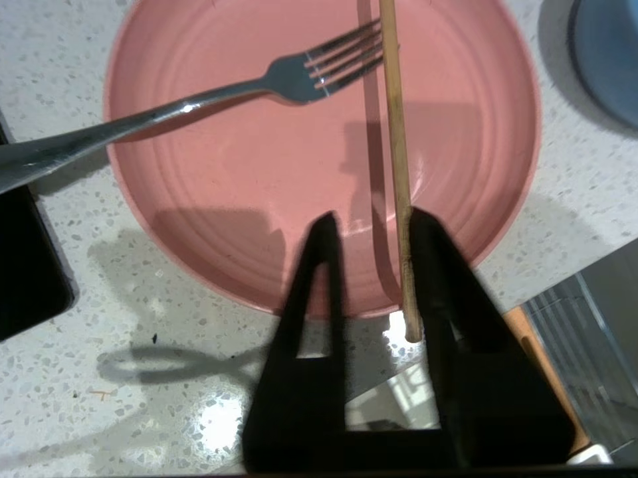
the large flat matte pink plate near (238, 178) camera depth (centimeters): 22
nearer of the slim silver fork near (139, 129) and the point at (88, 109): slim silver fork near (139, 129)
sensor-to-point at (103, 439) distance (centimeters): 21
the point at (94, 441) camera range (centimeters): 21
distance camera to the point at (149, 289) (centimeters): 22
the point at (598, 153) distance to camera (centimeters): 24
